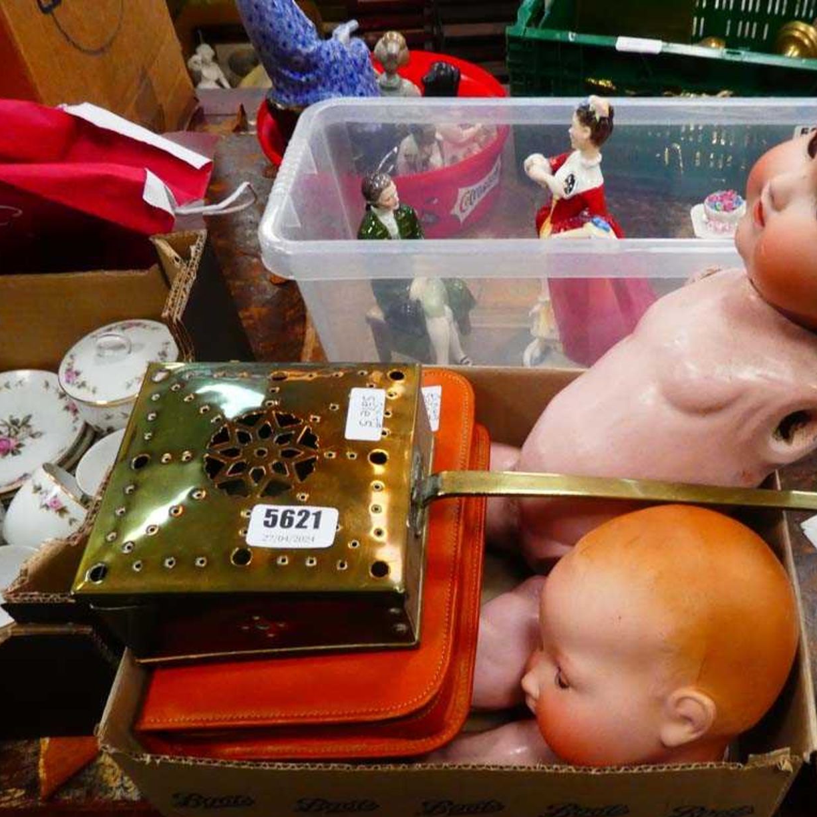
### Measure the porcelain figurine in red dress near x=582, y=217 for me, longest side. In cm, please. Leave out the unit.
19.7

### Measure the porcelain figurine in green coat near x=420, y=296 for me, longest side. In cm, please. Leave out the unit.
15.6

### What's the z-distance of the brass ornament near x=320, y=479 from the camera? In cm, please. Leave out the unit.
57.0

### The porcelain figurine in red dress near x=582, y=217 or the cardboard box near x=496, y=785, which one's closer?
cardboard box

